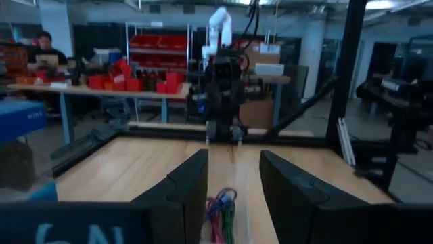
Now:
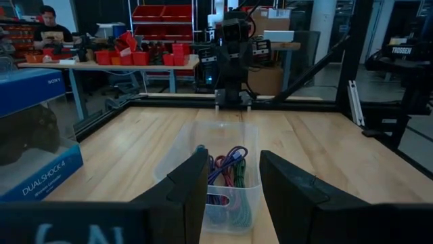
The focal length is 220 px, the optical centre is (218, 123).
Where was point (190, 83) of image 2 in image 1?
[182, 110]
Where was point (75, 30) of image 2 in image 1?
[71, 54]
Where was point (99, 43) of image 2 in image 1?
[94, 68]
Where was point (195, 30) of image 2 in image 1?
[190, 59]
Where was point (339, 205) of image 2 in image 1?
on the gripper
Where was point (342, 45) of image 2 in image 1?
[330, 85]
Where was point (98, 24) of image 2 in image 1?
[95, 50]
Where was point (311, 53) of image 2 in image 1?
[300, 86]
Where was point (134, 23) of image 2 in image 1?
[130, 50]
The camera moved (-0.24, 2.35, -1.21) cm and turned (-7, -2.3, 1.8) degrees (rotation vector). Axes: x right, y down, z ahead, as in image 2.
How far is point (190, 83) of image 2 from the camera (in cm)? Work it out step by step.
Same point in image 1: (182, 110)
Lens distortion: small
With the camera's turn undone = (182, 110) rotated by (7, 2.3, -1.8) degrees = (190, 84)
Disparity in y = 84 - 83 = 1 px, too small to triangulate
Depth by eye ≈ 377.9 cm
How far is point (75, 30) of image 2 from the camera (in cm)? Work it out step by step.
Same point in image 1: (71, 54)
Lens distortion: small
With the camera's turn undone = (71, 54) rotated by (7, 2.3, -1.8) degrees = (75, 30)
Disparity in x = 75 - 75 = 0 px, too small to triangulate
Depth by eye ≈ 431.5 cm
